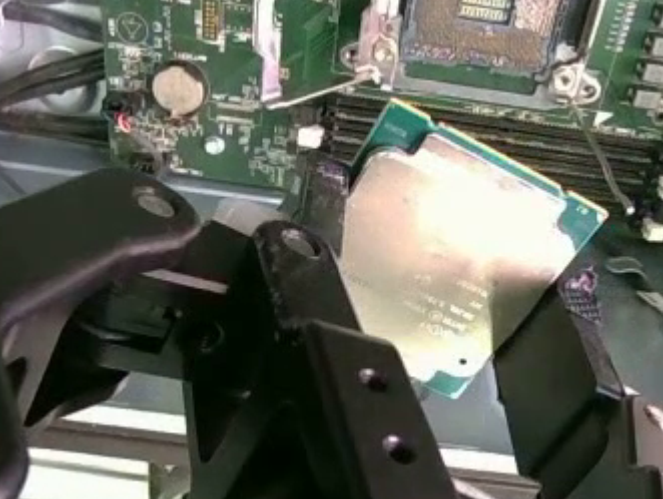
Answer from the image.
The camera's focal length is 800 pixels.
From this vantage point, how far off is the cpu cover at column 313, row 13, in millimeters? 305 millimeters
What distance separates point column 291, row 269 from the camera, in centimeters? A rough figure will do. 11 centimeters
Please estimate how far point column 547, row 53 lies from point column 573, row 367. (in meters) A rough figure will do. 0.20 meters
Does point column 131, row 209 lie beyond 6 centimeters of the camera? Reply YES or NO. YES
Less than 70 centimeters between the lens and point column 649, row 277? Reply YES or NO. YES
